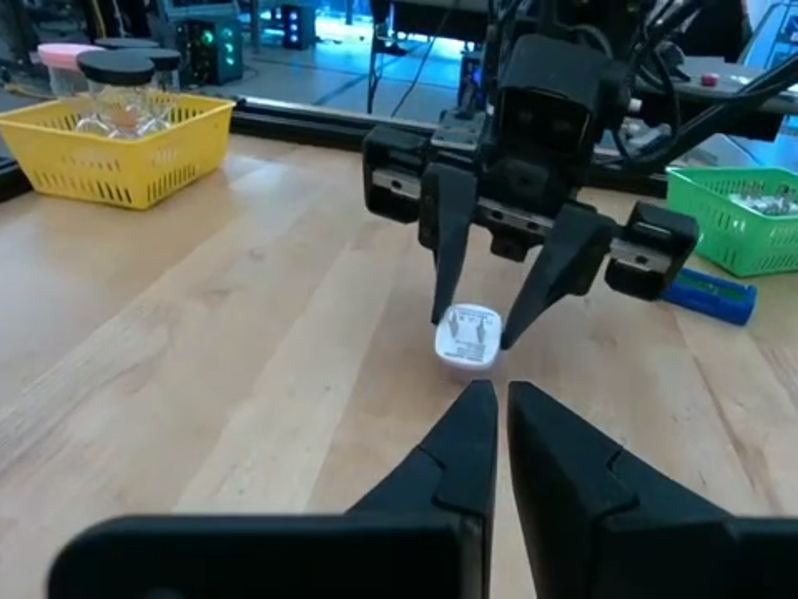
the adapter less than 0.06m from the end effector fingertips
nope
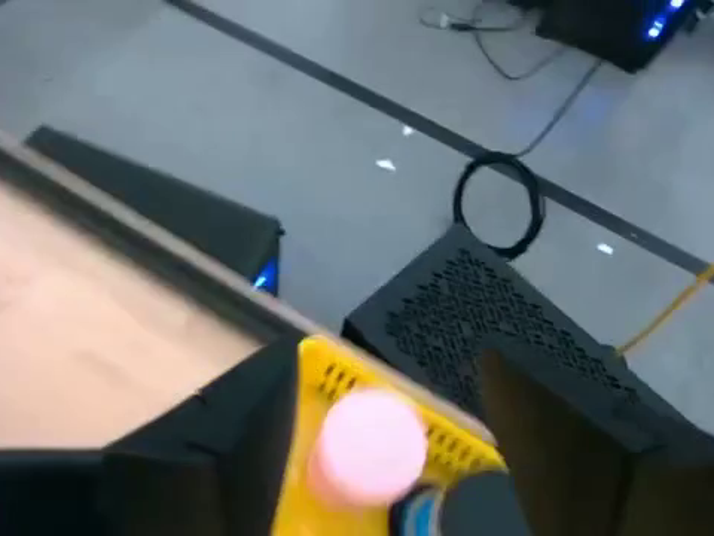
the pink roll less than 0.05m from the end effector fingertips
nope
